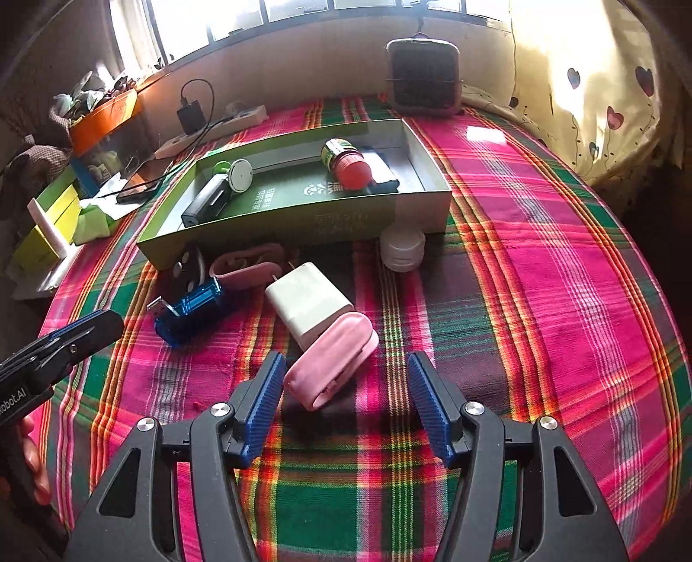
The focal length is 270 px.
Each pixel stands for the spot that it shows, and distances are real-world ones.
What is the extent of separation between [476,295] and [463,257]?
0.103ft

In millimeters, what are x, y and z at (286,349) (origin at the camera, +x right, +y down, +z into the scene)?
(-31, 32, 140)

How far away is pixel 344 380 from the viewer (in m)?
0.118

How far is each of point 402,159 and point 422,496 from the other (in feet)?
0.905

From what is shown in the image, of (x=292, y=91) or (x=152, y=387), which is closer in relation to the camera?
(x=152, y=387)

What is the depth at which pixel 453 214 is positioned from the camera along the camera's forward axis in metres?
0.189

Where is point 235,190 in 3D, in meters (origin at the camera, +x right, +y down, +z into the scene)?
(-0.107, -0.098, 0.235)

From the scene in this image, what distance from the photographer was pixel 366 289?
0.519ft

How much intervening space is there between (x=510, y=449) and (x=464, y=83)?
0.658 metres

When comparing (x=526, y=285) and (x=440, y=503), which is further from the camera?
(x=526, y=285)

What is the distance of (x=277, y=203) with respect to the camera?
22.3cm

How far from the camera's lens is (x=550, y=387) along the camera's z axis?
103mm

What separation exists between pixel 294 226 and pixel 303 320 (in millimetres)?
72

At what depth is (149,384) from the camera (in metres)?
0.134

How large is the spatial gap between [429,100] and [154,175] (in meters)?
0.461

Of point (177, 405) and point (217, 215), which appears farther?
point (217, 215)

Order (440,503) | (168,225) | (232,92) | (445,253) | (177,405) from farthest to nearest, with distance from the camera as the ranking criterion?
(232,92), (168,225), (445,253), (177,405), (440,503)

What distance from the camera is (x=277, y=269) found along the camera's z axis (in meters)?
0.162

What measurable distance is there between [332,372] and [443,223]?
0.125m

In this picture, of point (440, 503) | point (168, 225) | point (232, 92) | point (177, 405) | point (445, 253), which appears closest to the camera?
point (440, 503)

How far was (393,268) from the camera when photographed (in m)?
0.160

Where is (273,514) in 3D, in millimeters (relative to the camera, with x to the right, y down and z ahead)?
(-33, 104, 88)

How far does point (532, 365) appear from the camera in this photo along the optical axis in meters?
0.113
